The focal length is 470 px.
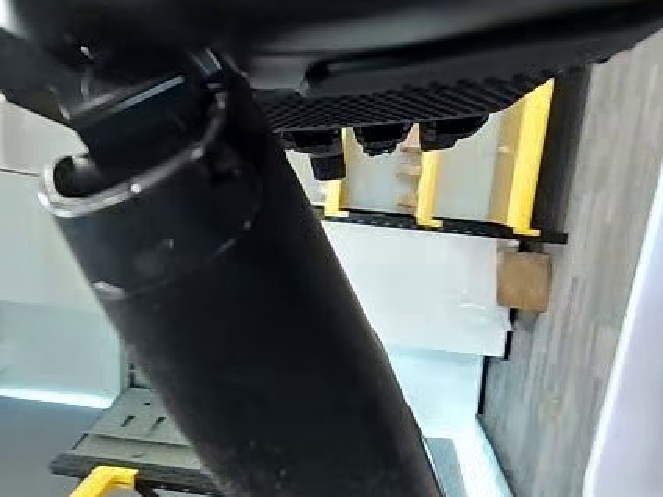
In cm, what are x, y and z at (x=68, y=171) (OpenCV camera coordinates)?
(-3.5, -1.0, 6.1)

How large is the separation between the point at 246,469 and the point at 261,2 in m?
0.063

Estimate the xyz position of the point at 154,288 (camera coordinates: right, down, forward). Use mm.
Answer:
(-23, 5, 62)

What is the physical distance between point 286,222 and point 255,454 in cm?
3.5

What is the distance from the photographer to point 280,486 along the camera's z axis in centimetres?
7.3

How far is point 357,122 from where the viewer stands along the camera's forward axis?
0.284 ft

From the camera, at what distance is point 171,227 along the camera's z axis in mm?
60

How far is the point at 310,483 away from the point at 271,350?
0.078ft

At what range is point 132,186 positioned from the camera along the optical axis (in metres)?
0.058

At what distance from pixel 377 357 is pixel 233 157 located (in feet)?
0.134

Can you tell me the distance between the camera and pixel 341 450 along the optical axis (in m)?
0.073

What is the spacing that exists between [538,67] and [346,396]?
0.173 ft

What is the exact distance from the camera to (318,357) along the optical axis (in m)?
0.069

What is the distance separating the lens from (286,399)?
0.069 m

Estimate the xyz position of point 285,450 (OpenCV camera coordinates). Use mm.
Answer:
(-7, 30, 71)

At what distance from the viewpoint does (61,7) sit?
0.162 ft

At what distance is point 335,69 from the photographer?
59mm

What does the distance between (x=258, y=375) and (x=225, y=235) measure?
0.069 feet

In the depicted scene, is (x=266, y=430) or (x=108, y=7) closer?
(x=108, y=7)
